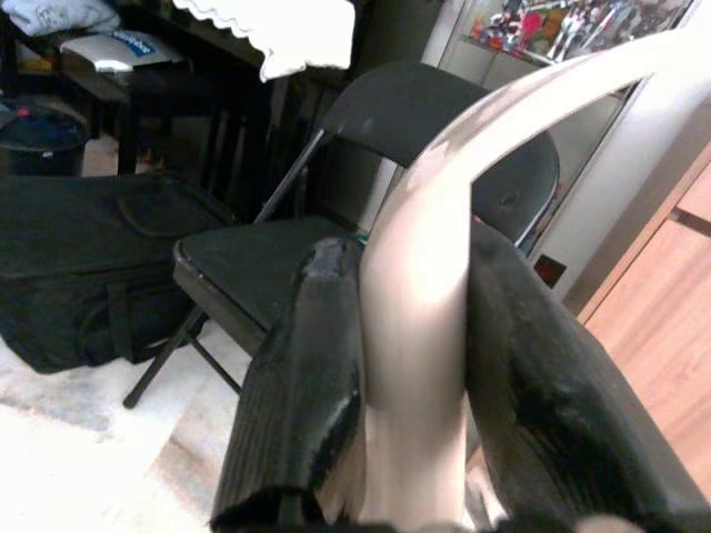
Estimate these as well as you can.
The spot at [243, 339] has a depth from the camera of 25.5 in.
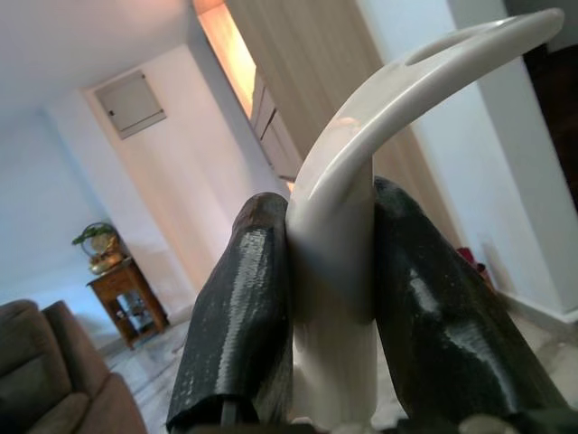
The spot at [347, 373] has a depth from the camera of 3.4 in.
